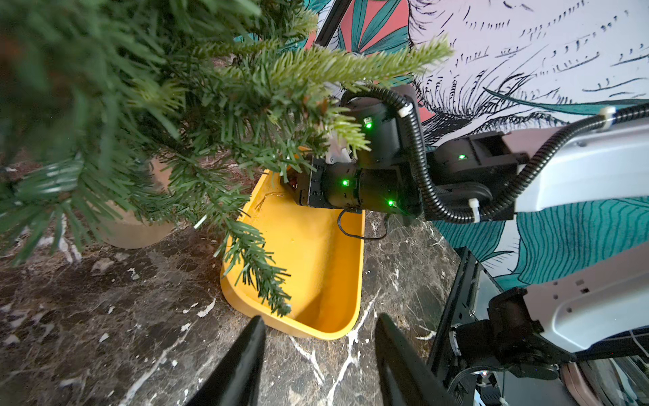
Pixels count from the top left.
Along the camera's viewing axis, the yellow rounded plastic tray at <316, 263> is 34 cm out.
